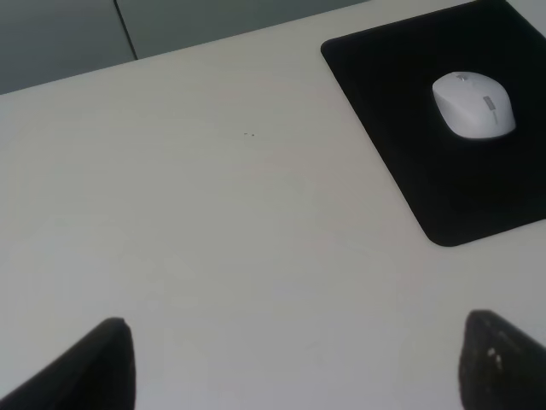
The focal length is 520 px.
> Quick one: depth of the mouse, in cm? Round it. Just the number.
49
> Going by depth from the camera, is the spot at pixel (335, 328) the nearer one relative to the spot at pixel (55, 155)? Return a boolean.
True
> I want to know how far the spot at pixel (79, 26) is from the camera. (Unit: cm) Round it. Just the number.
66
